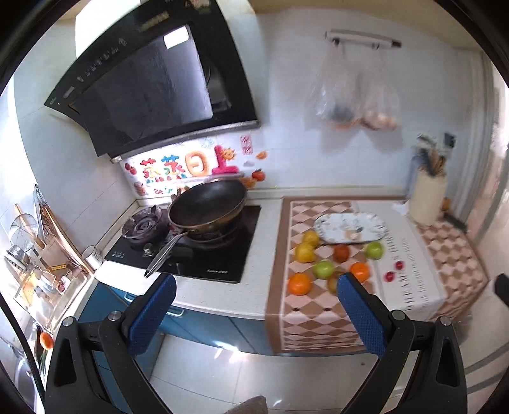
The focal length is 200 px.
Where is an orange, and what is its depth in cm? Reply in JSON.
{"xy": [299, 283], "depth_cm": 47.2}
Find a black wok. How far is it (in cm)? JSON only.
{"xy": [207, 204], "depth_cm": 78.4}
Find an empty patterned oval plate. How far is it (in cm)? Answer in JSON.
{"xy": [331, 236], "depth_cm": 63.3}
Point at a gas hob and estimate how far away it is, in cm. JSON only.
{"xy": [191, 255], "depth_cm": 67.1}
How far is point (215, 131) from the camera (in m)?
0.652
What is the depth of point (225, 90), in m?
0.529
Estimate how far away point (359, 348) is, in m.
0.469
